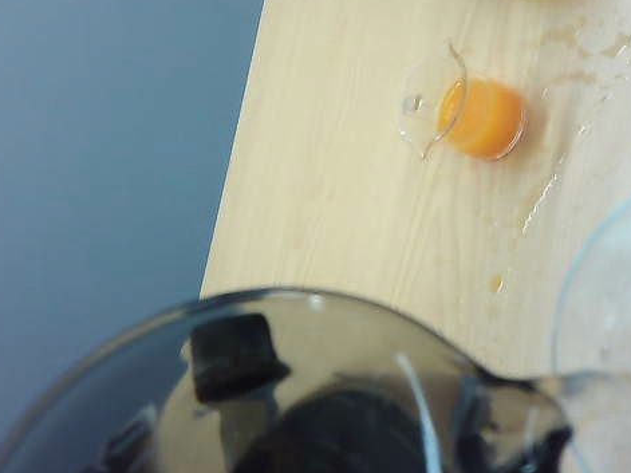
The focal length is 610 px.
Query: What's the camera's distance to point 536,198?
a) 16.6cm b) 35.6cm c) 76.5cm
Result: b
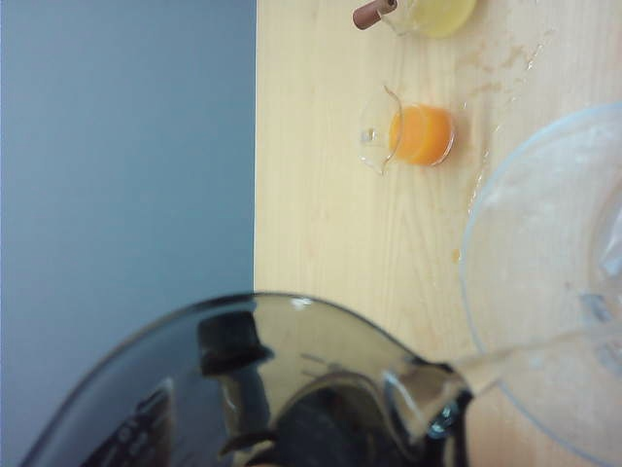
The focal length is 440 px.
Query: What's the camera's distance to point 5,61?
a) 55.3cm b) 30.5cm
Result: a
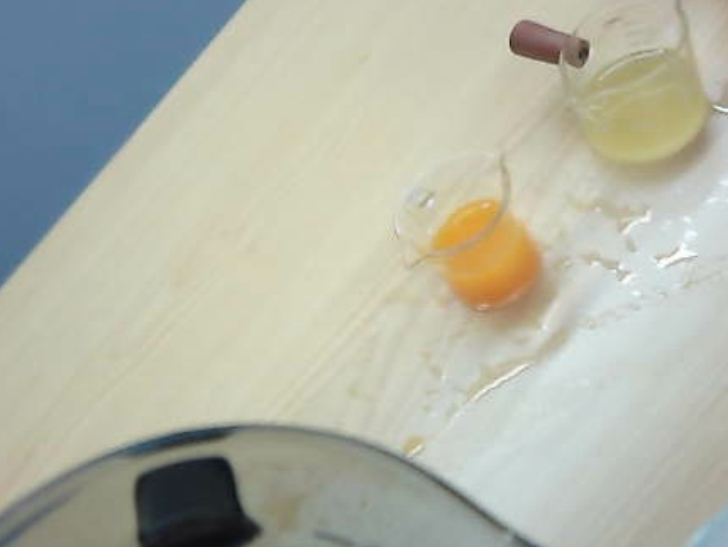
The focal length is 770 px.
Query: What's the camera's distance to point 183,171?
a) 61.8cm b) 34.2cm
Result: a
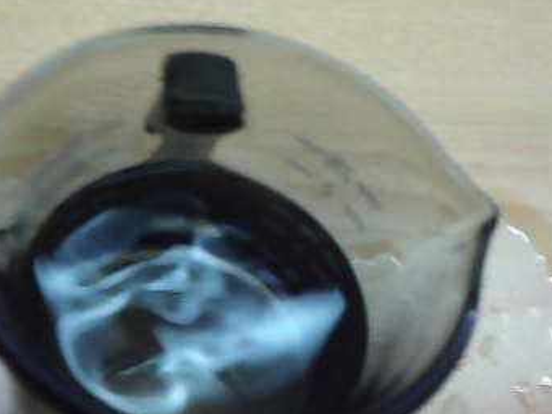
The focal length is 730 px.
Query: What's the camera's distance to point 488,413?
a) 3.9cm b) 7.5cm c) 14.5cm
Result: c
